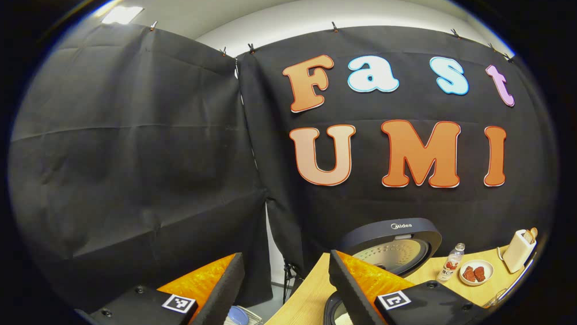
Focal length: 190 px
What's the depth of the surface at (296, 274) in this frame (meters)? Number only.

1.073

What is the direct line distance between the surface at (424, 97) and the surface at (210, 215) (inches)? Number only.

42.1

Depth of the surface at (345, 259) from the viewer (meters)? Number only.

0.120

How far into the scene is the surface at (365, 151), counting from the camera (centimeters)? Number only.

73.6

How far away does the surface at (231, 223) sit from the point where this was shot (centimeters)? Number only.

78.4

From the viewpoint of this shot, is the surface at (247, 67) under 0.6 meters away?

No.

